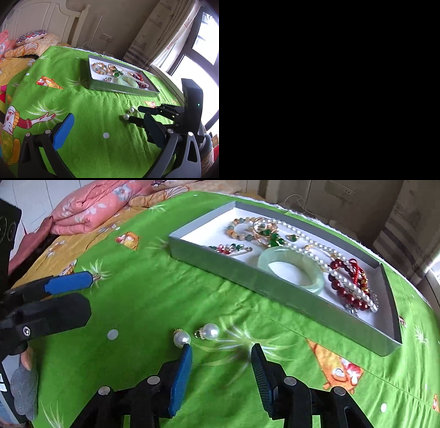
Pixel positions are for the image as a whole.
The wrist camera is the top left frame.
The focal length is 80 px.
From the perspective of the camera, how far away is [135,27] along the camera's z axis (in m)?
0.896

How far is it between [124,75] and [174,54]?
0.938 m

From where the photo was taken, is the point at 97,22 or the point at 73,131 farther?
the point at 97,22

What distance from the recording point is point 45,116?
111mm

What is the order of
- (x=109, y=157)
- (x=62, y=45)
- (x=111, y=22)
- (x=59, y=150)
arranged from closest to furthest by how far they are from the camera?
1. (x=59, y=150)
2. (x=109, y=157)
3. (x=62, y=45)
4. (x=111, y=22)

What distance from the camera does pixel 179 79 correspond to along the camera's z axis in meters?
0.863

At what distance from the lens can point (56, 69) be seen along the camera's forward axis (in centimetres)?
20.8

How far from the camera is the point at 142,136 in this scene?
0.161 metres

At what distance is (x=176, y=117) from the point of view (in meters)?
0.131

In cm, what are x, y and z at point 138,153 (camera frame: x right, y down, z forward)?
(5.8, 12.6, 12.5)

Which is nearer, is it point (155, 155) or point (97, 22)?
point (155, 155)

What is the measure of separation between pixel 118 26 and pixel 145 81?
91.6 centimetres

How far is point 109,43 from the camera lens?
1.005 meters

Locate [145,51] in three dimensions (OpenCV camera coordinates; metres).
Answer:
(0.412, -0.439, 0.820)

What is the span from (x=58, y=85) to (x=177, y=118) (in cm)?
27.3

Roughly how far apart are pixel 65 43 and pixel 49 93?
3.102 feet

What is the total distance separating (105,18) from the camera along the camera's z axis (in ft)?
2.459
